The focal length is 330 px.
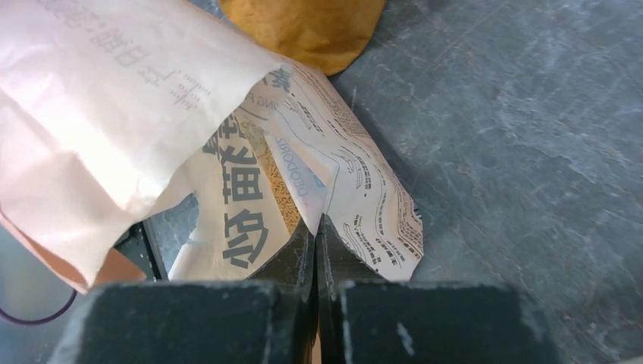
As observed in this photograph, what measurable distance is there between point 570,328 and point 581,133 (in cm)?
14.9

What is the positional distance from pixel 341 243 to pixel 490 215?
0.706 ft

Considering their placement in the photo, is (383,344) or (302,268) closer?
(383,344)

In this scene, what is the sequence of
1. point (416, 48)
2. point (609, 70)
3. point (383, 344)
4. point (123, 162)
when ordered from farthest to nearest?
point (416, 48) → point (609, 70) → point (123, 162) → point (383, 344)

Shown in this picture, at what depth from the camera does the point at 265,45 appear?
1.112 feet

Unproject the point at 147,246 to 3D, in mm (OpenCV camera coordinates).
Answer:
(-242, 90, 456)

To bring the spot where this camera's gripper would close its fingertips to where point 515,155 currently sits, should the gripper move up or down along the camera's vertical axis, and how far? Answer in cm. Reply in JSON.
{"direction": "up", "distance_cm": 4.0}

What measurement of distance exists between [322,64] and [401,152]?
12.1 centimetres

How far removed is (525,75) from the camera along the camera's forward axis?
0.27 m

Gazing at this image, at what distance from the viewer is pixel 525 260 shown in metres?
0.26

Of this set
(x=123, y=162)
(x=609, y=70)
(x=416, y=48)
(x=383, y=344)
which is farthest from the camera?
(x=416, y=48)

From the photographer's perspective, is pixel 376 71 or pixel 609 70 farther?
pixel 376 71

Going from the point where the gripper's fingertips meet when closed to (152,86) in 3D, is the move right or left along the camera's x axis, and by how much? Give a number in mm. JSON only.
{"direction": "left", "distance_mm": 44}

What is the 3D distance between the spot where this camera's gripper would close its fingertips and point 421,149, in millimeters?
185

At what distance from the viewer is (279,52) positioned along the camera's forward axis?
33.7cm

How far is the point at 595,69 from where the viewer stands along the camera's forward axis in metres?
0.25

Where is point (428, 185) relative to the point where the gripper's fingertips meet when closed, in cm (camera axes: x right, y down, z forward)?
(10.0, -1.5, 14.6)

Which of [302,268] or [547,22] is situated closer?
[302,268]

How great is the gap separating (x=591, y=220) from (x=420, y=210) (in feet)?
0.41

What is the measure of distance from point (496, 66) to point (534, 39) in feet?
0.11

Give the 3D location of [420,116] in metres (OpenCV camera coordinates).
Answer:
(0.093, -0.061, 0.302)

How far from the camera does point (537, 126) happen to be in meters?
0.26

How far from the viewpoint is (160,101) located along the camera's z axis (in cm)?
8.8

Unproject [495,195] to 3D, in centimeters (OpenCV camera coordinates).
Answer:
(14.6, 1.0, 27.1)

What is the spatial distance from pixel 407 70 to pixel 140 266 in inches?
16.91

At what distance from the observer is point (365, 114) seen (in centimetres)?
32.6

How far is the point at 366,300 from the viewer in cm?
3.3
